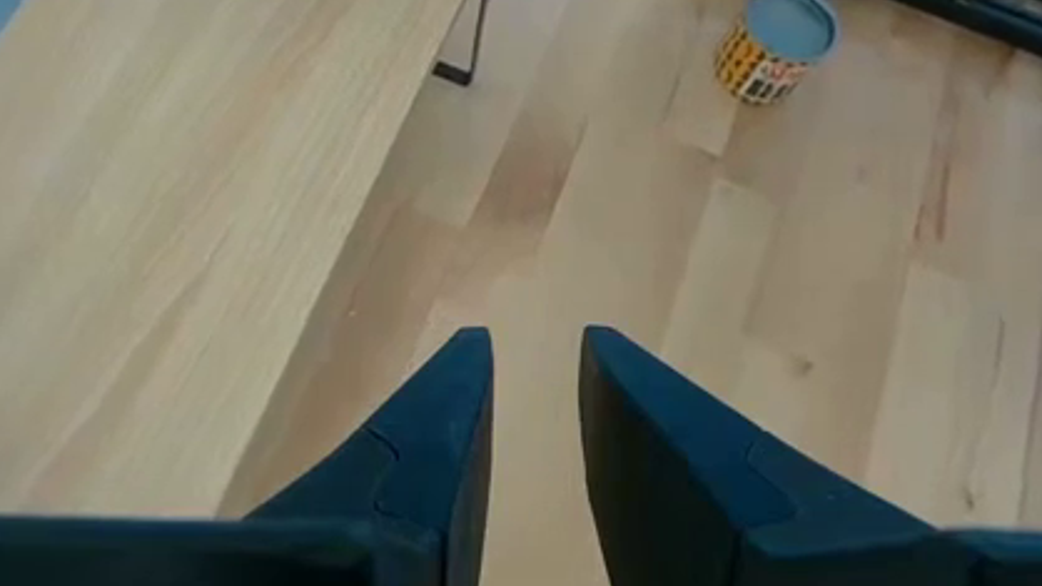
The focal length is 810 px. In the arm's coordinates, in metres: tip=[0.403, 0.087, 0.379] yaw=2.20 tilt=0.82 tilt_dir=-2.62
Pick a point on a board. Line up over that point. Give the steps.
Board: at (150, 138)
Going straight down, the gripper lands at: (399, 562)
Gap right in the picture ≈ -0.125 m
Gap up in the picture ≈ 0.168 m
Picture right, in the arm's axes = (cos(yaw), sin(yaw)) = (cos(2.20), sin(2.20)) = (-0.589, 0.808)
Picture up, in the arm's axes = (-sin(yaw), cos(yaw)) = (-0.808, -0.589)
Move = gap right * picture right + gap up * picture up = -0.125 * (-0.589, 0.808) + 0.168 * (-0.808, -0.589) = (-0.062, -0.200) m
New position = tip + move = (0.403, 0.087) + (-0.062, -0.200) = (0.341, -0.113) m
Length of the move = sqrt((-0.062)^2 + (-0.200)^2) = 0.209 m
Already lined up (within 0.02 m)? 0.209 >= 0.02, so no
